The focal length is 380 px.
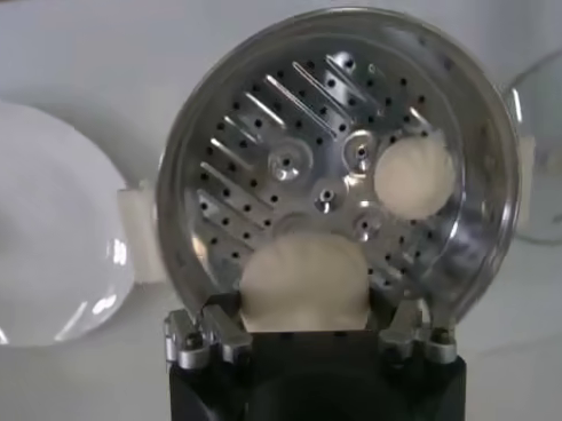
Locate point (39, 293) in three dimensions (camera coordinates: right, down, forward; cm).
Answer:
(-32.3, 11.1, 51.3)

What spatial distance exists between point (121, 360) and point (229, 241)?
32.6 centimetres

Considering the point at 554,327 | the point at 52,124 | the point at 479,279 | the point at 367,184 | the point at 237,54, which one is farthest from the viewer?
the point at 554,327

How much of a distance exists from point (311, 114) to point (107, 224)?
1.020 ft

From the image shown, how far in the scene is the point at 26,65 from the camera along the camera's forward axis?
0.444 meters

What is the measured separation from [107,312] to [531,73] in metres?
0.665

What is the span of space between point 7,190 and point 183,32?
29.0 centimetres

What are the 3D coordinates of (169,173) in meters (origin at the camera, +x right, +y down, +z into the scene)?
(-0.083, -0.028, 0.288)

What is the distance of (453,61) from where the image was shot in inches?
10.96

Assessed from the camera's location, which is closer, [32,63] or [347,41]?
[347,41]

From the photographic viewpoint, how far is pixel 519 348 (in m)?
0.621

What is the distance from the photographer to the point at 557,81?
51.1cm

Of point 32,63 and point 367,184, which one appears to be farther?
point 32,63

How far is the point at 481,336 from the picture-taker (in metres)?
0.613

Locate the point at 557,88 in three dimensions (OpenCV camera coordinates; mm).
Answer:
(391, -172, 513)

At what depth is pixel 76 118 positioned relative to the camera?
18.32 inches

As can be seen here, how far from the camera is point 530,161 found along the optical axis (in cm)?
31.9

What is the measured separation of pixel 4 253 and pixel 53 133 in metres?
0.178

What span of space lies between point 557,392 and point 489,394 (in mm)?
139

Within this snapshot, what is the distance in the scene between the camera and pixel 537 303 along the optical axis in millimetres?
609

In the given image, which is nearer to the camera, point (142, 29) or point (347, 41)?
point (347, 41)

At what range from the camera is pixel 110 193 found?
18.73 inches

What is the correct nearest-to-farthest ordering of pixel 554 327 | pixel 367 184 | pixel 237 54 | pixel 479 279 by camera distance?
pixel 237 54 < pixel 479 279 < pixel 367 184 < pixel 554 327
